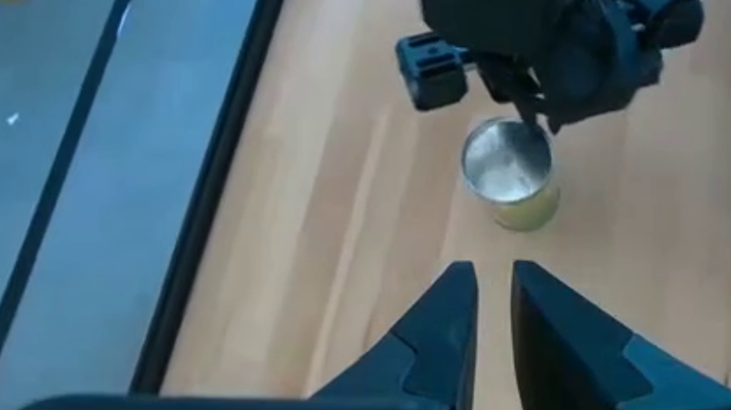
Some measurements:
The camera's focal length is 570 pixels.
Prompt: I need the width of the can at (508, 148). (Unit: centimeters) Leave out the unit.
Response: 6.5

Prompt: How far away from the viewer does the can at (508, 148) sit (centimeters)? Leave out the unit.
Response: 41.4

